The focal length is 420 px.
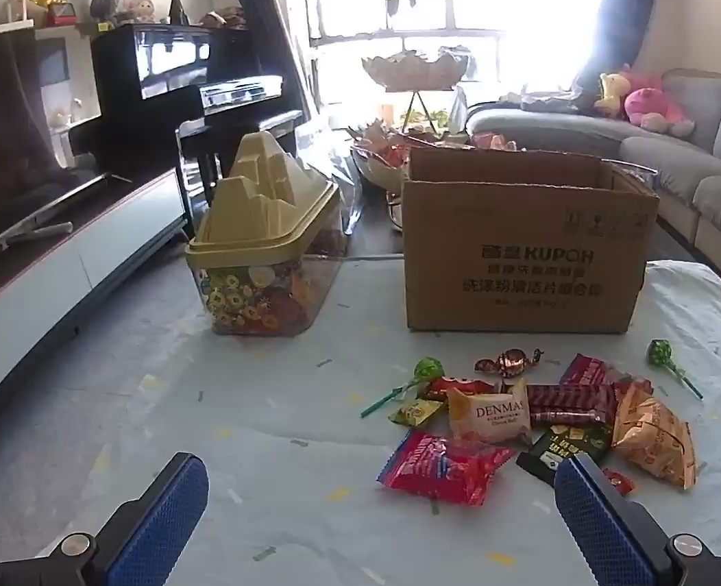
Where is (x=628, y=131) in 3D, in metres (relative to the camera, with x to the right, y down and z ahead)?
(1.292, -0.835, 1.659)

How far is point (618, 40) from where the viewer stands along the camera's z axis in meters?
2.04

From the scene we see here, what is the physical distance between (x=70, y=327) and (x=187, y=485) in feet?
4.29

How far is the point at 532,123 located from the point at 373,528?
1987mm

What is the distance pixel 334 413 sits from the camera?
1.057 feet

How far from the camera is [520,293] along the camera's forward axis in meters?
0.36

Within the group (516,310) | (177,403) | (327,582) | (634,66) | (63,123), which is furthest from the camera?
(634,66)

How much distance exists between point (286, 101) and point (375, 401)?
8.627 feet

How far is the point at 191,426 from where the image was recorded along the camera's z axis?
12.60 inches

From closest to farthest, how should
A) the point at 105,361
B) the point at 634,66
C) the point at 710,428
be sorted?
the point at 710,428 < the point at 105,361 < the point at 634,66

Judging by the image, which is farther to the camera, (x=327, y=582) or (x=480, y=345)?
(x=480, y=345)

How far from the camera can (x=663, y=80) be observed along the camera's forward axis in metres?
2.00

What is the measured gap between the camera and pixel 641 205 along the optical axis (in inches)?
11.80

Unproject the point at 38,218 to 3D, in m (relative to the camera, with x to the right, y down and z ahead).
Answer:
(-1.181, -0.306, 1.203)

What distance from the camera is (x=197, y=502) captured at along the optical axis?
0.09 m

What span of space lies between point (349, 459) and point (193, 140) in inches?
85.13

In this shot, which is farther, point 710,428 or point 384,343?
point 384,343

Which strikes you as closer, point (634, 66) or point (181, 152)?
point (181, 152)

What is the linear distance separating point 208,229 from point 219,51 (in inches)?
95.75

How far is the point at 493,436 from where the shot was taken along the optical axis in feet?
0.86

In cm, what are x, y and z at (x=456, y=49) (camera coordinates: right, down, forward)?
(92.6, -250.9, 370.3)

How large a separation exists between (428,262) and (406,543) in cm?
23.1

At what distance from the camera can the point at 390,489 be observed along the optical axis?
255 mm
